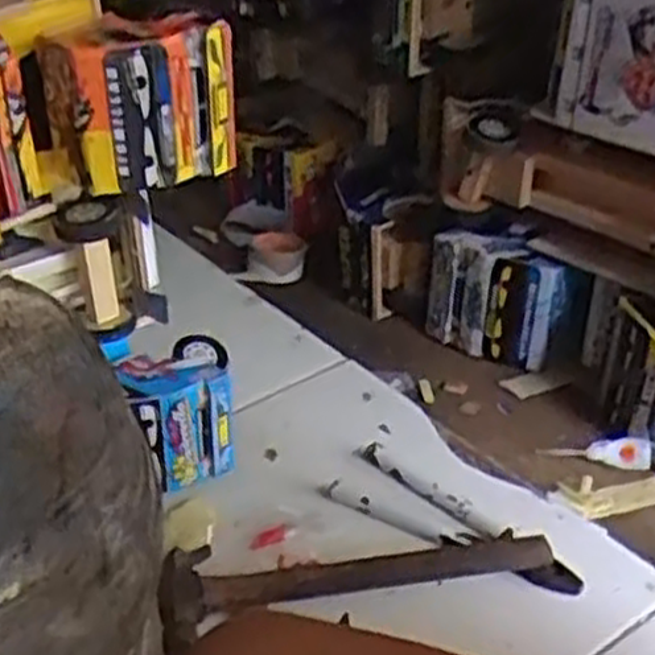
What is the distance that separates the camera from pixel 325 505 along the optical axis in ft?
2.726

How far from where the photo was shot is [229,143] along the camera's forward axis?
71.7 centimetres

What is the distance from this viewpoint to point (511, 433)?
3.632ft

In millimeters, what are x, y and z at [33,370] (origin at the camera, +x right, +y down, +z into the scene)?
(-166, 25, 559)

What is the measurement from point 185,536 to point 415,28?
0.676 meters

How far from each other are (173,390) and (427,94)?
0.617 m

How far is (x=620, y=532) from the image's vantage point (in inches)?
38.72

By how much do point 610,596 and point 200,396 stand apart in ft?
1.153

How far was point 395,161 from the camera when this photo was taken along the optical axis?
1349 mm

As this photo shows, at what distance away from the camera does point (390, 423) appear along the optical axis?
0.933 meters

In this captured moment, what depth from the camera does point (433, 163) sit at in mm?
1330

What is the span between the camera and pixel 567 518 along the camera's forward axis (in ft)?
2.660

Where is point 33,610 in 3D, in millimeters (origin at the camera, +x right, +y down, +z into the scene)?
(-116, 112, 380)

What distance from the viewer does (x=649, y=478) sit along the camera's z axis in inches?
41.17

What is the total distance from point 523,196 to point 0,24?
676 millimetres

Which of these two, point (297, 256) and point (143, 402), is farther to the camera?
point (297, 256)

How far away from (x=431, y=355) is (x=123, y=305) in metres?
0.529

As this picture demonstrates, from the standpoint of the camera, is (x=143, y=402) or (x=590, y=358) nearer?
(x=143, y=402)

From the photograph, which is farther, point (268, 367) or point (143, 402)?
point (268, 367)

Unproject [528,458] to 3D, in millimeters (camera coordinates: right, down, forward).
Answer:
(212, 140, 1063)

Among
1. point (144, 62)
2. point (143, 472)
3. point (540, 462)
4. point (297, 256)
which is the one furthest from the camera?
point (297, 256)

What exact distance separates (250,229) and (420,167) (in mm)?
291

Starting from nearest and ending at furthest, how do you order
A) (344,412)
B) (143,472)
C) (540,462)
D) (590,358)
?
(143,472), (344,412), (540,462), (590,358)
